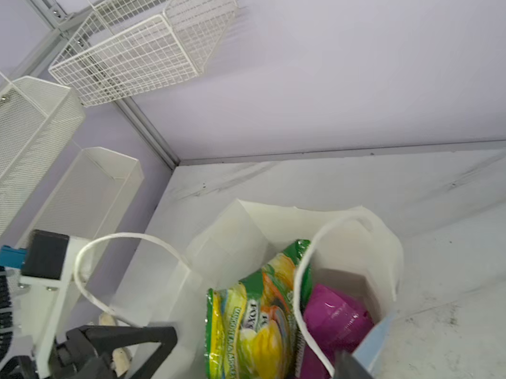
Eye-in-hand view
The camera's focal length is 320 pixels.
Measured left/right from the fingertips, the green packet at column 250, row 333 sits 2.8 cm right.
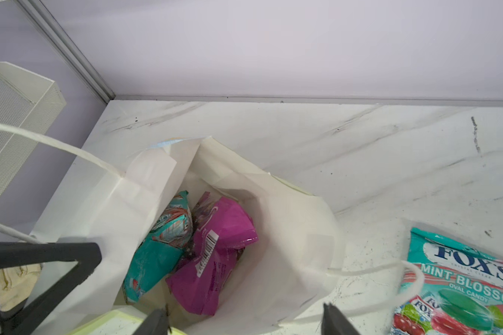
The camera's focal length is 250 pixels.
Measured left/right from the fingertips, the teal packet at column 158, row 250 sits 10.5 cm left.
